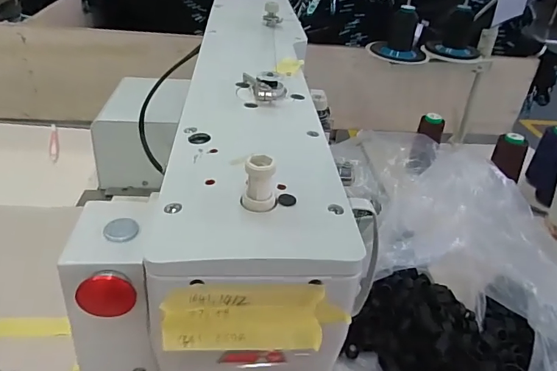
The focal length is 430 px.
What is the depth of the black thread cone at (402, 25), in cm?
85.7
